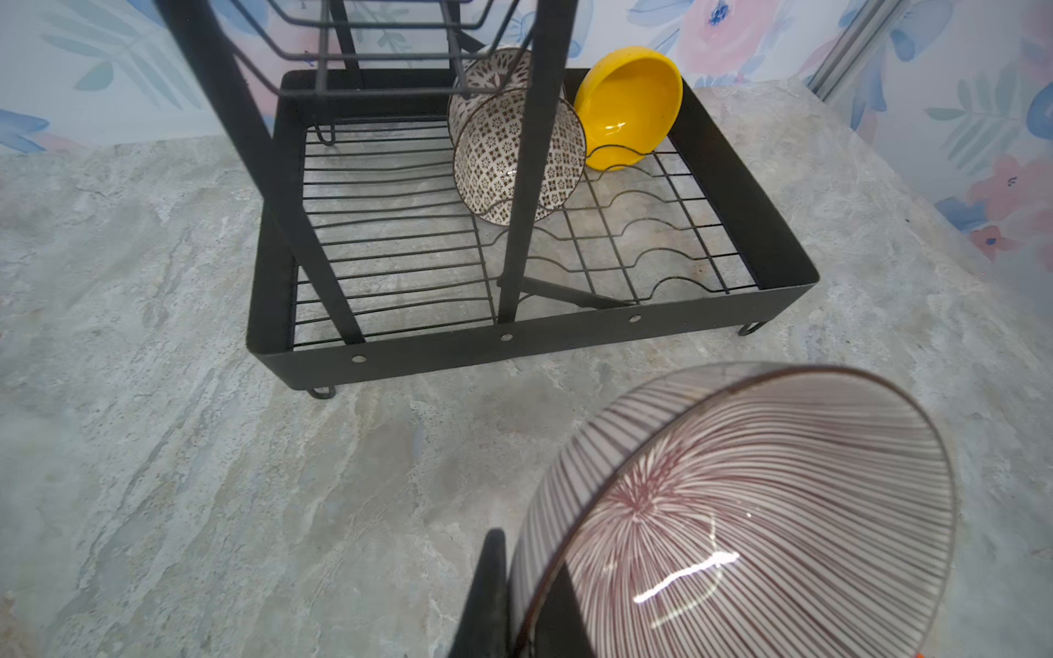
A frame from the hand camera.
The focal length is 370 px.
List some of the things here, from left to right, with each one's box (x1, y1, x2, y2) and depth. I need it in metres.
1. black metal dish rack: [158, 0, 818, 398], 0.334 m
2. black and white patterned bowl: [448, 47, 531, 145], 0.307 m
3. black and white patterned bowl: [454, 89, 586, 226], 0.347 m
4. yellow bowl: [574, 47, 683, 171], 0.393 m

